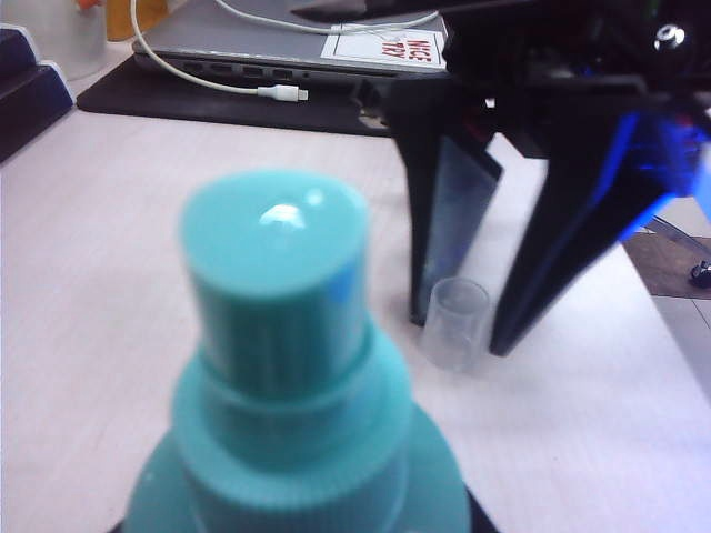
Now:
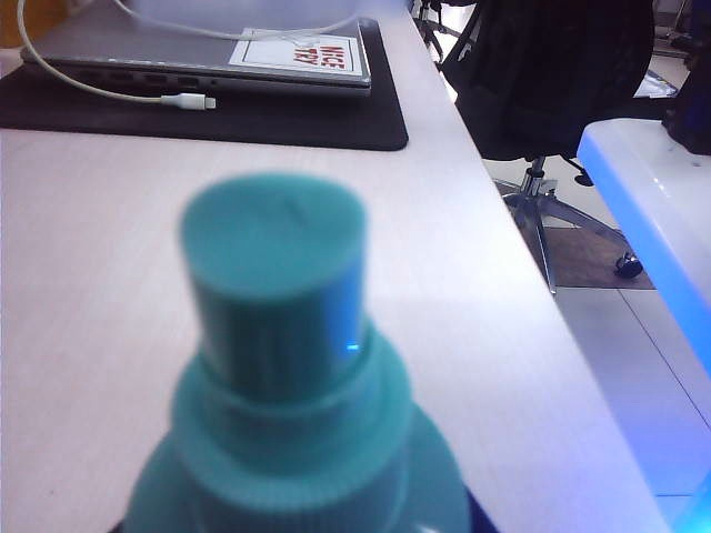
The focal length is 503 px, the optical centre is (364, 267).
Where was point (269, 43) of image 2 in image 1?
[358, 37]
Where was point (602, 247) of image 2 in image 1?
[676, 254]
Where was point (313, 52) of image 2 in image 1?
[400, 46]
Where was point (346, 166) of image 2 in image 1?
hidden
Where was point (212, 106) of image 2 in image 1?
[305, 97]
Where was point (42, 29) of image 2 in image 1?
[145, 22]
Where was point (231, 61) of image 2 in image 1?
[323, 55]
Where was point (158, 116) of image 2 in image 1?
[255, 106]
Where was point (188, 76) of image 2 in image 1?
[282, 68]
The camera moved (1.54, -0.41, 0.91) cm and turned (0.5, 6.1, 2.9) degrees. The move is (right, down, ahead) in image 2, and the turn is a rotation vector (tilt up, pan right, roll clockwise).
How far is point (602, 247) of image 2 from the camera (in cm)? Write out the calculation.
In image 1: (676, 254)
Lens distortion: small
Corrected for the turn = (676, 254) rotated by (-0.5, -6.1, -2.9) degrees = (605, 245)
Parallax in x = 605 - 602 = 3 px, too small to triangulate
Estimated depth ≈ 155.6 cm
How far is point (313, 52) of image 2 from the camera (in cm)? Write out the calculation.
In image 1: (400, 46)
Lens distortion: small
Corrected for the turn = (400, 46) rotated by (-0.5, -6.1, -2.9) degrees = (335, 51)
Parallax in x = 335 - 313 = 22 px
Pixels from centre = 335 - 364 = -29 px
Depth = (focal length * move right - pixels from centre * move ahead) / parallax = (503 * 1.54 - (-29) * 0.91) / 22 = (774.62 - (-26.39)) / 22 = 801.01 / 22 = 36.4 cm
